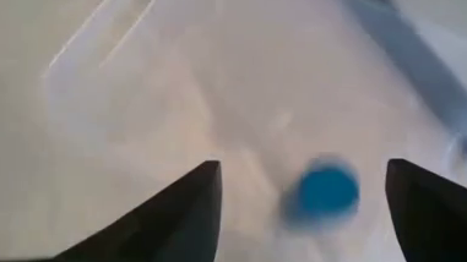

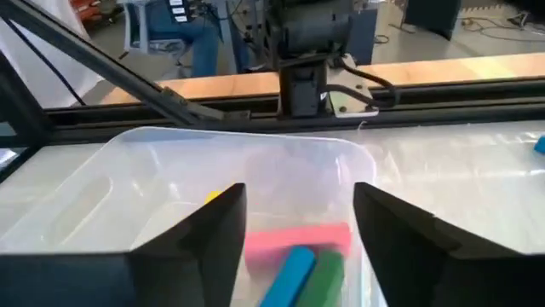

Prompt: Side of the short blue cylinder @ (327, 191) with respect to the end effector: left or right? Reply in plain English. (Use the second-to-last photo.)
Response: That's right.

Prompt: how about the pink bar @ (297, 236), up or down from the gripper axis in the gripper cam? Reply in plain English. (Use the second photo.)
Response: Should be down.

